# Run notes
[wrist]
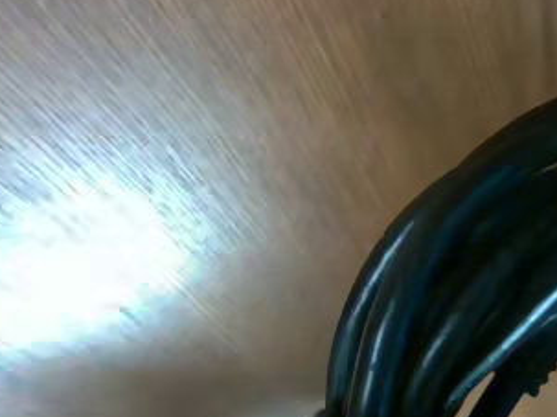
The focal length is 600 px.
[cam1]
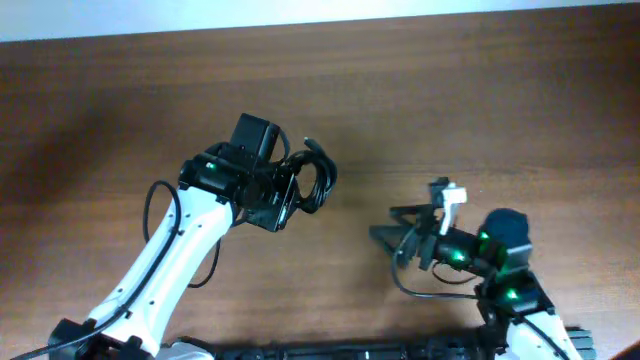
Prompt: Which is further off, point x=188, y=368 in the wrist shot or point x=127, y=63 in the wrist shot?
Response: Ranking point x=188, y=368 in the wrist shot and point x=127, y=63 in the wrist shot by depth, the farther comes out as point x=188, y=368 in the wrist shot.

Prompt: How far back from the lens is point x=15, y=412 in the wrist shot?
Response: From where the picture was taken, point x=15, y=412 in the wrist shot is about 30.1 cm away.

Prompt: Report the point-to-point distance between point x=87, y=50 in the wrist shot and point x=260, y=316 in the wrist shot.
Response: distance from point x=87, y=50 in the wrist shot to point x=260, y=316 in the wrist shot is roughly 14.0 cm

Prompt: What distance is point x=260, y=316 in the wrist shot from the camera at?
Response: From the look of it, point x=260, y=316 in the wrist shot is 28.2 cm from the camera.

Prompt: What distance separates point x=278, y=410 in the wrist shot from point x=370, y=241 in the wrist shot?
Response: As the crow flies, point x=278, y=410 in the wrist shot to point x=370, y=241 in the wrist shot is 12.8 cm.

